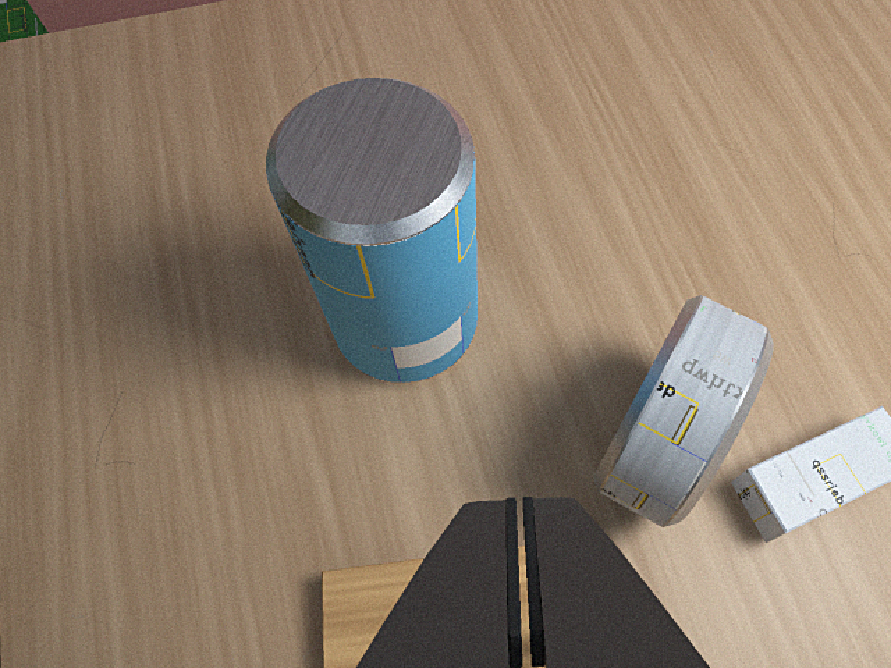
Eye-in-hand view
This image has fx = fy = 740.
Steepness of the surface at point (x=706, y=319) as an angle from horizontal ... 26°
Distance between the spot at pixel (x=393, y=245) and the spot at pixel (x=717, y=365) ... 11.3 cm
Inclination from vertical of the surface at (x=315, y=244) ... 0°
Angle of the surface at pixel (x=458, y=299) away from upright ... 0°
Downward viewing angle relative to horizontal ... 65°
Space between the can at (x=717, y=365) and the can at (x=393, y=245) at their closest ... 7.6 cm
